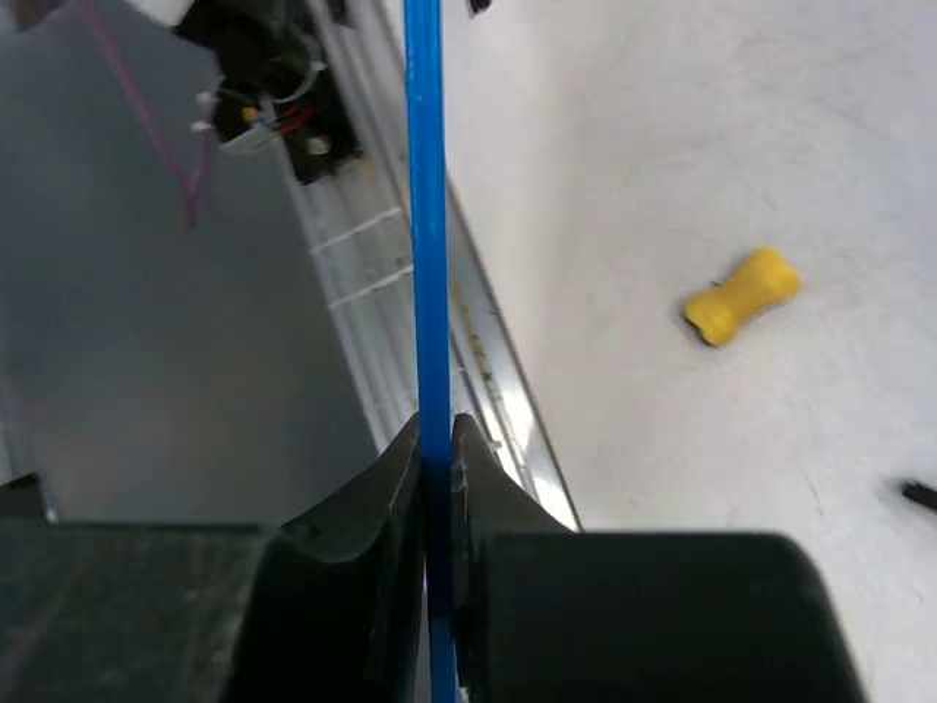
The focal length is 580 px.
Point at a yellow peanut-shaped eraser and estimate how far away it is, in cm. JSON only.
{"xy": [763, 284], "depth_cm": 38.2}
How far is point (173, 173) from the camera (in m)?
0.570
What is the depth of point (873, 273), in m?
0.381
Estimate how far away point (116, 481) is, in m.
0.562
